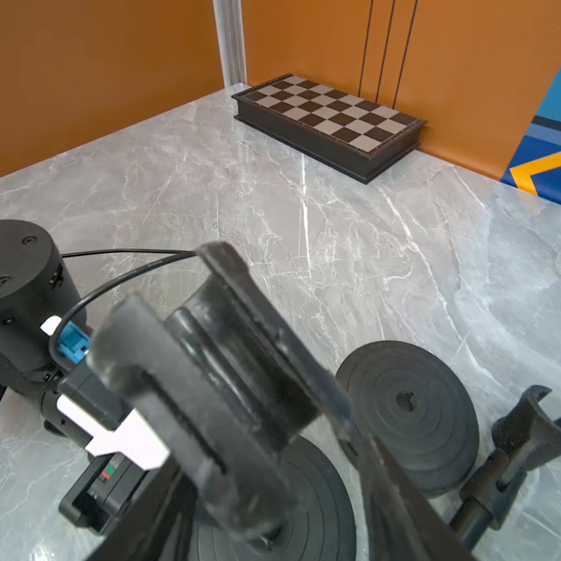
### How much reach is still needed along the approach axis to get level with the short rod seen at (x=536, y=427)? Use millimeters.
About 81 millimetres

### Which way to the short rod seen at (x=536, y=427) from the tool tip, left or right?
Right

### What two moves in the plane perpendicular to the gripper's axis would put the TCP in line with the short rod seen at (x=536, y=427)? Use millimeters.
Right by 167 millimetres and down by 88 millimetres

